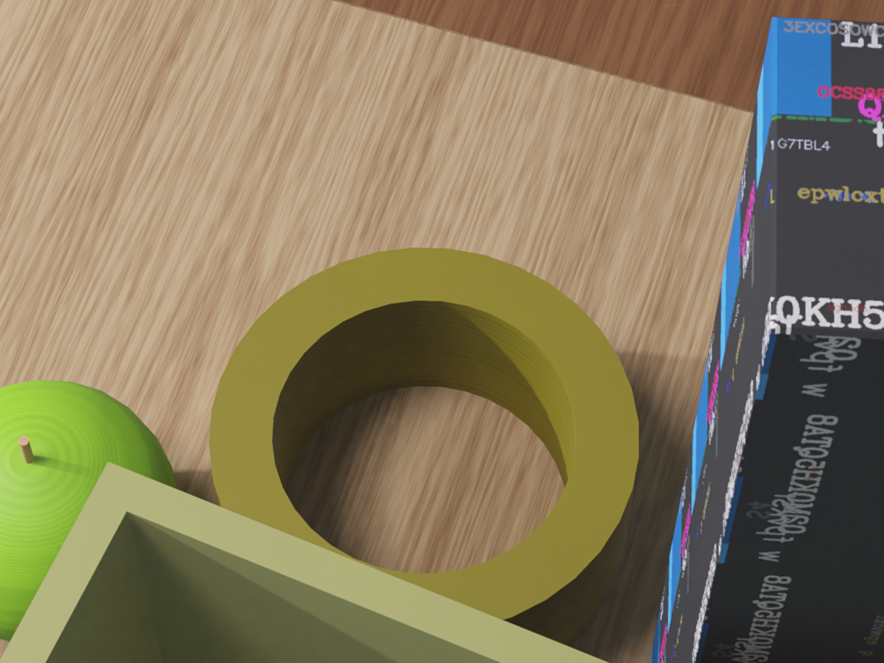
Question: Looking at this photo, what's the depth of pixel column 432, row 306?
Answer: 69.4 cm

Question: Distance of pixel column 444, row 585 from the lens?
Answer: 65.3 cm

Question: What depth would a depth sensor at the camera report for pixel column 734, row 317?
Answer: 48.6 cm

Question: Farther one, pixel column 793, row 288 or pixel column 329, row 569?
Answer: pixel column 329, row 569

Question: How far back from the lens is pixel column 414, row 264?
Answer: 69.6 cm

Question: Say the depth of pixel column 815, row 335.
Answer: 41.5 cm

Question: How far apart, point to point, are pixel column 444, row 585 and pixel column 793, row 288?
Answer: 25.1 cm

